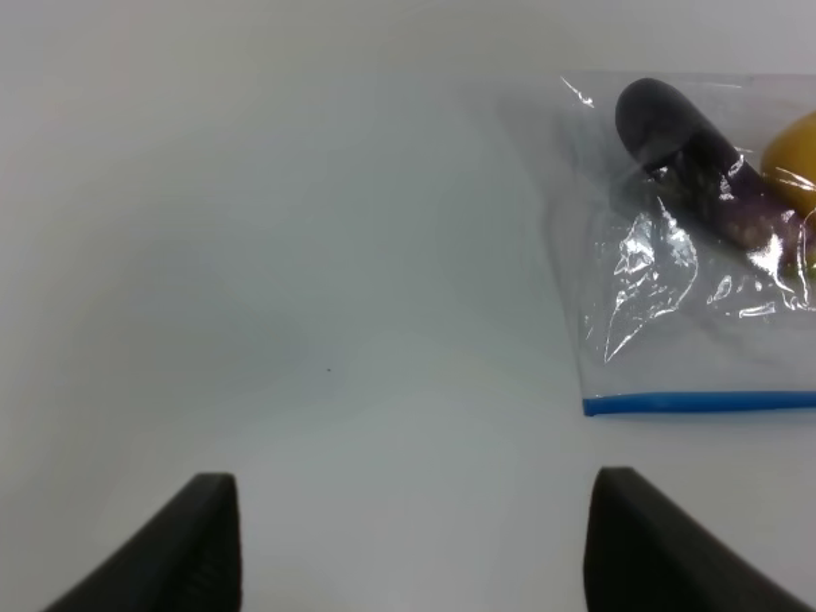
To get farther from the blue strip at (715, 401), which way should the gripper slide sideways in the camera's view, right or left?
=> left
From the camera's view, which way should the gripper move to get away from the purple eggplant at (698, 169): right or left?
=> left
